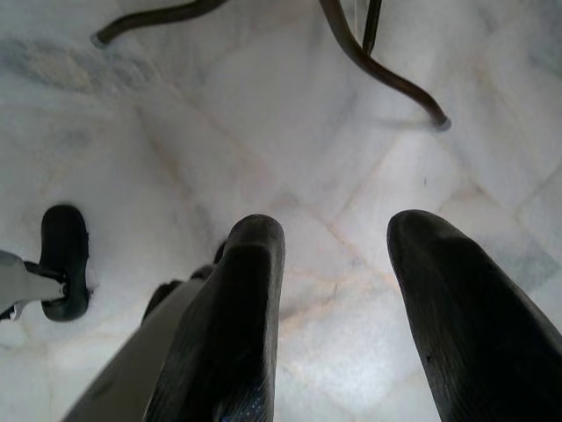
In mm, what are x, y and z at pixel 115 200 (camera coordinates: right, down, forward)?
(-292, -12, 623)

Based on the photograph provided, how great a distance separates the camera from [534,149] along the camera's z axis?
2.203 feet

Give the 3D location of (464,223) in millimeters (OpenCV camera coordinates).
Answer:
(344, 32, 664)

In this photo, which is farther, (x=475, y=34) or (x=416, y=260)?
(x=475, y=34)

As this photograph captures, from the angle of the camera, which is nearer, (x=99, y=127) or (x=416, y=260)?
(x=416, y=260)

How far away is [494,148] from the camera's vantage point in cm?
66.7

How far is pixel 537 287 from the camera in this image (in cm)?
67.5

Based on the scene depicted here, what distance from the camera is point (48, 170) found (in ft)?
2.024

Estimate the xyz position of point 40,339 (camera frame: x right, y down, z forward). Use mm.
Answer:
(-417, 231, 614)

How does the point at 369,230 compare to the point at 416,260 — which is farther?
the point at 369,230

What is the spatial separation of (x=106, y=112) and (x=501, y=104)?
725 mm

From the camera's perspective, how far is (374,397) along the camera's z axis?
651 millimetres

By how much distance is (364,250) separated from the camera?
0.650 metres

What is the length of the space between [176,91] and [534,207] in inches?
27.55

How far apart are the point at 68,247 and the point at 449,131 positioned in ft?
2.317

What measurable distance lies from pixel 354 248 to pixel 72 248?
1.602 feet

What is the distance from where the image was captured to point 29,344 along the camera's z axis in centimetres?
61.3

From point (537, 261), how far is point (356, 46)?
537 millimetres

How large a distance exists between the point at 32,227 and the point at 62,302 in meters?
0.146

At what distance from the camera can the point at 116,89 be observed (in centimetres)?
62.3

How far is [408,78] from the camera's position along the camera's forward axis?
2.150 ft
